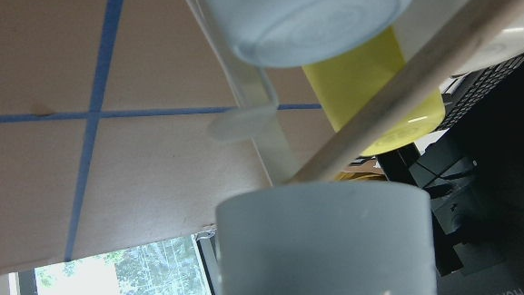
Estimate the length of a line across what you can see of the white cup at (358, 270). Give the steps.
Physical size ≈ 5.6 cm
Endpoints: (221, 270), (434, 270)
Apparent size = 434 - 221 = 213 px
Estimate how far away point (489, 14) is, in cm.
11.9
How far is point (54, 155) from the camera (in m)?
0.401
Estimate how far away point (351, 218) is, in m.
0.097
